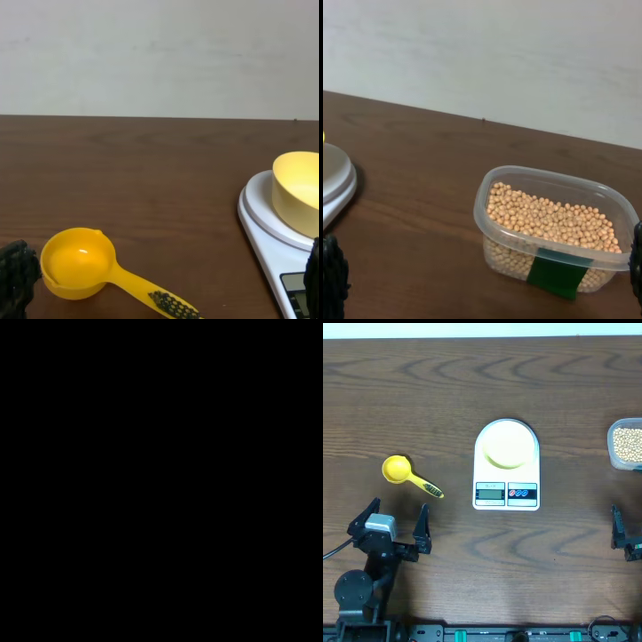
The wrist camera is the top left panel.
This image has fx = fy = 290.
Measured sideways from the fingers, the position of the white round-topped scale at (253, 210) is 3.6 inches to the right.
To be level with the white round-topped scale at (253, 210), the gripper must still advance 7.8 inches.
